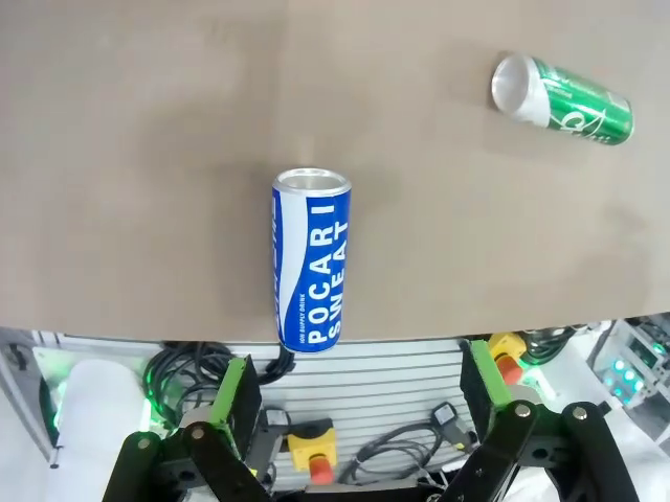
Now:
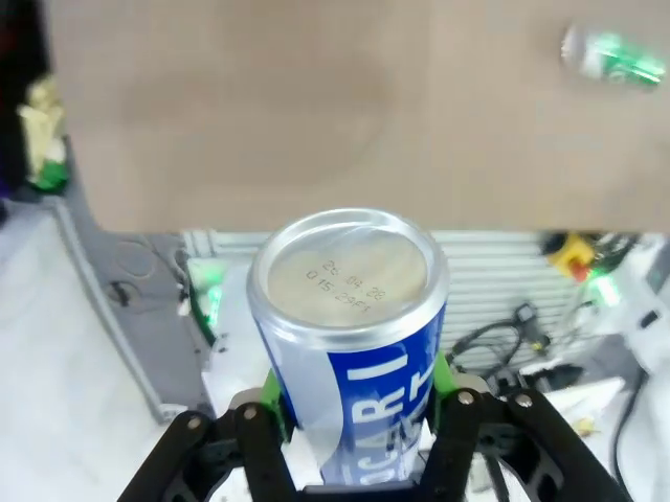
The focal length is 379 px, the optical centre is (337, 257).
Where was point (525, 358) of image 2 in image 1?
[446, 456]
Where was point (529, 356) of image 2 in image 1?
[451, 454]
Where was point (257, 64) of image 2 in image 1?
[41, 110]
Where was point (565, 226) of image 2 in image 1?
[492, 328]
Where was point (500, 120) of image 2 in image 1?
[395, 189]
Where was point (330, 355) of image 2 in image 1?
moved
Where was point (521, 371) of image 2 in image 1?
[444, 469]
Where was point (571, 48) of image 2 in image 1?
[507, 80]
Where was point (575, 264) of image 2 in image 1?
[503, 359]
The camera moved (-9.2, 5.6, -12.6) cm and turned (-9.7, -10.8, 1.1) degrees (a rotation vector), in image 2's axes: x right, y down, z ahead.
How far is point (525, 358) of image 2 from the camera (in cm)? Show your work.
Match in image 1: (446, 456)
Lens distortion: too large to triangulate
Estimated depth: about 90.8 cm
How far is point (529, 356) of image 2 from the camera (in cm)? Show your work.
Match in image 1: (451, 454)
Lens distortion: too large to triangulate
Estimated depth: about 90.0 cm
